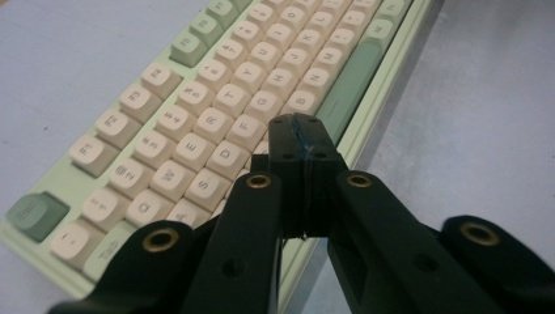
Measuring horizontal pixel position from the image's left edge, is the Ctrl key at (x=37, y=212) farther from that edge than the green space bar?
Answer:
no
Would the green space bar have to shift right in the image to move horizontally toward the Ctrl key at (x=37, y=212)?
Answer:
no
